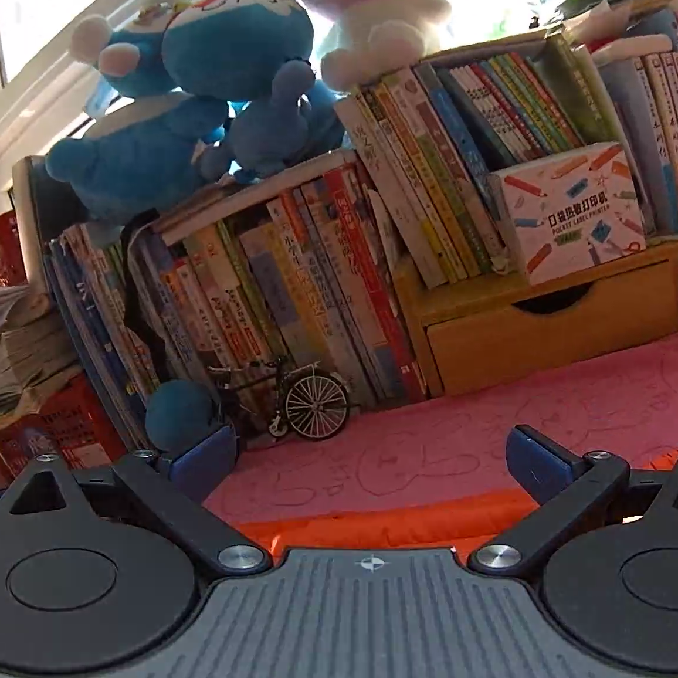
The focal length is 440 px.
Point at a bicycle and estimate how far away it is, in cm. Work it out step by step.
Location: (311, 397)
Edges: (276, 437), (280, 356)
Size in the image = sqrt((280 - 276)^2 + (437 - 356)^2) = 81 px
Physical size: about 8.0 cm
Distance from the camera = focal length * physical size / size in the image = 440 * 8.0 / 81 = 43.5 cm
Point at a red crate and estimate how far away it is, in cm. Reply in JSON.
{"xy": [73, 427], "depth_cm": 43.9}
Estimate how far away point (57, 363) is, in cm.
40.8
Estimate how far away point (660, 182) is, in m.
0.319
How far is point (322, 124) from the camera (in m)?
0.391
